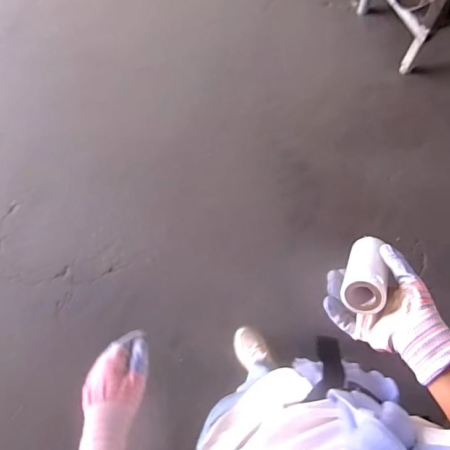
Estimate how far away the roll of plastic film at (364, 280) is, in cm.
47.5
